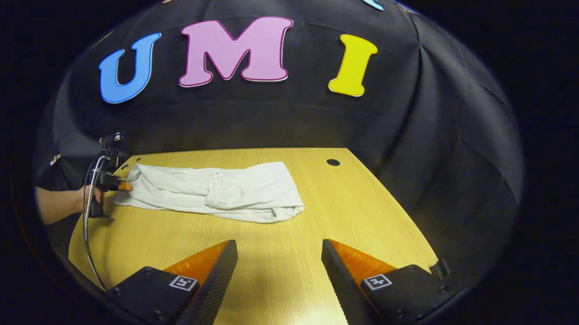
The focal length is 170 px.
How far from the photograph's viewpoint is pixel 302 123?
64.4 centimetres

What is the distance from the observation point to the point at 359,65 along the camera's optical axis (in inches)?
18.76

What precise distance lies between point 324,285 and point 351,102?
27.07 inches

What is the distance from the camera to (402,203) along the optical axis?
2.307 ft

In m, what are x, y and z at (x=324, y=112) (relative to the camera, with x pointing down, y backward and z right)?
(-0.226, -0.621, 0.142)

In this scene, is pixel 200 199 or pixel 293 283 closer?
pixel 293 283

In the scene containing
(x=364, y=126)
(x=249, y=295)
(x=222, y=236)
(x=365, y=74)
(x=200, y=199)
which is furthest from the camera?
(x=364, y=126)

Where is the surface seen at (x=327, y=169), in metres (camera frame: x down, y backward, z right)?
(0.030, -0.613, 0.144)

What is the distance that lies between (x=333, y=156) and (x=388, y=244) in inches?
18.84

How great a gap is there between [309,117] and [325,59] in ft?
0.889

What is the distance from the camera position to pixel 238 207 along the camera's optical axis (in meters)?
0.372

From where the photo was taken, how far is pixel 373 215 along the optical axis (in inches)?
16.06

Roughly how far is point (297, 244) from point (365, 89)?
2.171 feet

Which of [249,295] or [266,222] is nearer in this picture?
[249,295]

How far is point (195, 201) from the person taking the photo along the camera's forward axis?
15.12 inches

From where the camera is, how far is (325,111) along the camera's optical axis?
0.617 meters

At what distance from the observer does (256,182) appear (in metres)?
0.446

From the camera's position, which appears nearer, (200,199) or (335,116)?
(200,199)

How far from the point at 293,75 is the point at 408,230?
0.654 meters

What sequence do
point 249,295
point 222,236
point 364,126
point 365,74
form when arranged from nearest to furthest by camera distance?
point 249,295
point 222,236
point 365,74
point 364,126

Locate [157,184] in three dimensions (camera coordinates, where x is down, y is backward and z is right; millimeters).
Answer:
(70, -395, -416)

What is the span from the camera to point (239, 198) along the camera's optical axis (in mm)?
388

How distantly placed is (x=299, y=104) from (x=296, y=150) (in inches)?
9.39
